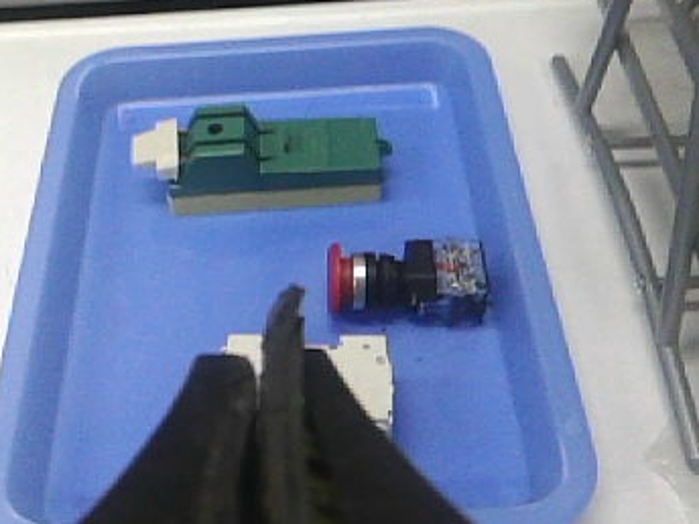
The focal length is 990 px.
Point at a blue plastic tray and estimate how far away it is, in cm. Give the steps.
Pixel: (131, 291)
Edge pixels: (15, 297), (547, 281)
Span in the image = sqrt((547 - 15)**2 + (297 - 281)**2) = 532 px
Physical span ~ 26.0 cm
Distance from the camera = focal length * physical span / span in the image = 990 * 26.0 / 532 = 48.4 cm
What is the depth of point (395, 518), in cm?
7.9
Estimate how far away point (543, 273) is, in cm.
48.0
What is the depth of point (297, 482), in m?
0.09
